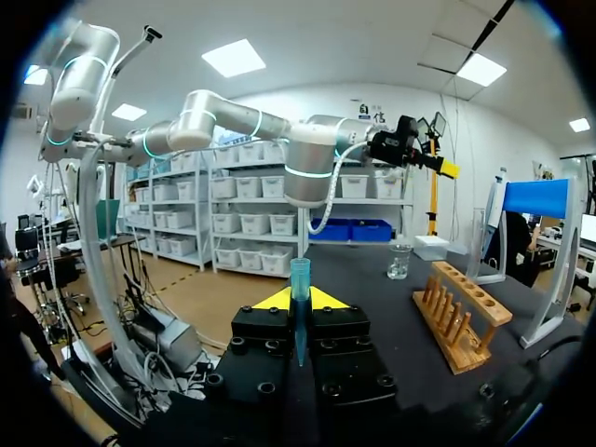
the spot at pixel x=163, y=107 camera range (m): 2.481
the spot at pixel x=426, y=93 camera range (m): 2.014
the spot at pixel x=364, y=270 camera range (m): 0.552
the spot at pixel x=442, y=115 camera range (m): 2.002
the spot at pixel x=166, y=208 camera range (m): 2.847
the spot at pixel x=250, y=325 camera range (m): 0.075
